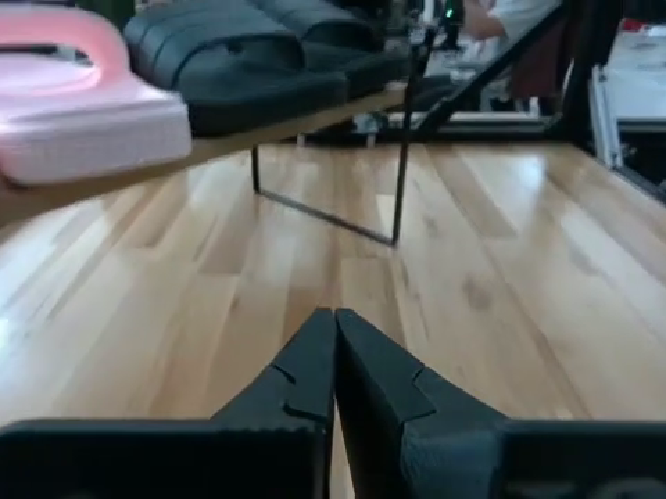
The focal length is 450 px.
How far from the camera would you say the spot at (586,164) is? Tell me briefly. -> The z-distance from the camera to the spot at (586,164) is 650 millimeters.
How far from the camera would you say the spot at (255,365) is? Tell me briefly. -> The z-distance from the camera to the spot at (255,365) is 306 millimeters.
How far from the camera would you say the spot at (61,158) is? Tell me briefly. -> The z-distance from the camera to the spot at (61,158) is 155 millimeters.
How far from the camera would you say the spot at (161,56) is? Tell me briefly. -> The z-distance from the camera to the spot at (161,56) is 247 millimeters.
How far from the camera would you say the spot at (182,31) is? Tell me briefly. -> The z-distance from the camera to the spot at (182,31) is 249 millimeters.
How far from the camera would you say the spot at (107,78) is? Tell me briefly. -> The z-distance from the camera to the spot at (107,78) is 252 millimeters.
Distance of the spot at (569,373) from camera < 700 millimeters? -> Yes.
